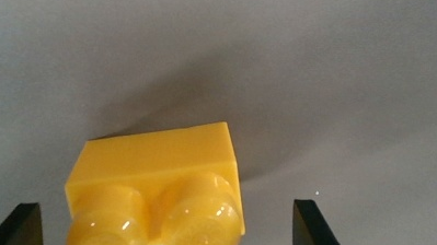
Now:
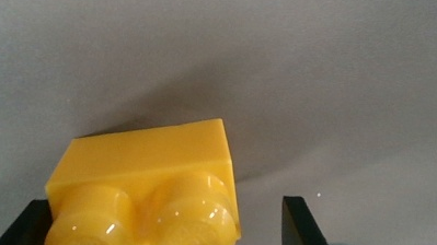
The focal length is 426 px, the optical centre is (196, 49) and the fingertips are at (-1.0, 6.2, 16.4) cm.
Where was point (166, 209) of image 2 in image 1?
[177, 207]
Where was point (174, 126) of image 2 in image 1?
[182, 129]
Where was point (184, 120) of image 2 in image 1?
[190, 122]
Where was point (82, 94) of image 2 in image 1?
[95, 98]
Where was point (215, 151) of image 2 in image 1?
[220, 153]
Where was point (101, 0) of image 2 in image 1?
[113, 10]
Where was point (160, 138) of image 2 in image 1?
[169, 140]
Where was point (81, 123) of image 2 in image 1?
[94, 125]
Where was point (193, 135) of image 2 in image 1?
[199, 137]
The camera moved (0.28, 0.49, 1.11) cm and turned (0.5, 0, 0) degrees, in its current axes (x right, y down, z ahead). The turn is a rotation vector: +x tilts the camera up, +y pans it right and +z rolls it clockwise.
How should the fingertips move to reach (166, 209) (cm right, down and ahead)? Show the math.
Match in image 1: (177, 207)
Lens distortion: small
With the camera's turn undone = (177, 207) rotated by (-0.5, 0, 0) degrees = (177, 211)
Disparity in x = 177 - 166 = 11 px
Pixels from centre = 177 - 196 = -19 px
Depth = (focal length × move right - pixels from centre × move ahead) / disparity = (426 × 0.28 - (-19) × 1.11) / 11 = (119.28 - (-21.09)) / 11 = 140.37 / 11 = 12.8 cm
Right of the camera = (x - centre x) × depth / focal length = (166 - 196) × 12.8 / 426 = -0.9 cm
Down from the camera = (y - centre y) × depth / focal length = (209 - 49) × 12.8 / 426 = 4.8 cm
Offset = (right, down, depth) - fingertips = (-0.9, 4.8, 12.8) - (-1.0, 6.2, 16.4) = (0.1, -1.4, -3.6) cm
If I closed now, would that point be between the fingertips? maybe
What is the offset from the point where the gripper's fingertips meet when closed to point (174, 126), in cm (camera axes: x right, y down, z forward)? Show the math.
Match in image 1: (182, 129)
Lens distortion: small
With the camera's turn undone = (182, 129) rotated by (-0.5, 0, 0) degrees = (182, 133)
Disparity in x = 182 - 174 = 8 px, too small to triangulate
Depth ≈ 16.9 cm
Right of the camera = (x - centre x) × depth / focal length = (174 - 196) × 16.9 / 426 = -0.9 cm
Down from the camera = (y - centre y) × depth / focal length = (126 - 49) × 16.9 / 426 = 3.1 cm
Offset = (right, down, depth) - fingertips = (-0.9, 3.1, 16.9) - (-1.0, 6.2, 16.4) = (0.1, -3.1, 0.5) cm
If I closed now, would that point be between the fingertips? no
